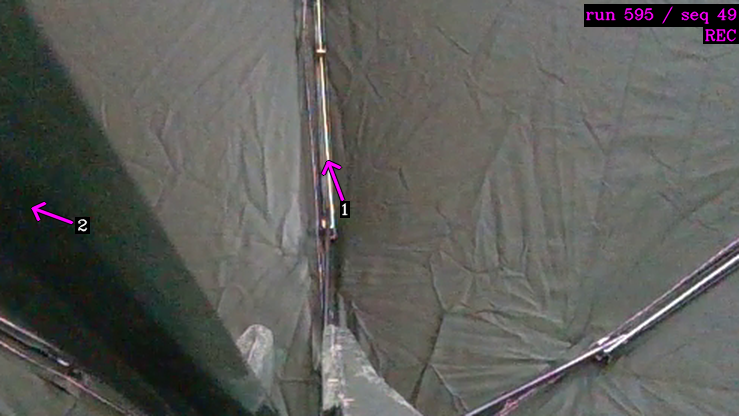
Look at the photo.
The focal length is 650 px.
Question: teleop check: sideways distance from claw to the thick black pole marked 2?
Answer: Left 0.4 inches

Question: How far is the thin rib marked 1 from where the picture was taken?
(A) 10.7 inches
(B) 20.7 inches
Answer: (A) 10.7 inches

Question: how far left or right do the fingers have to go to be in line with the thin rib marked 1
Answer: Right 0.4 inches

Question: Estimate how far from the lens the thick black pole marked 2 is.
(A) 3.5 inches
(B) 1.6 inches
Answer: (B) 1.6 inches

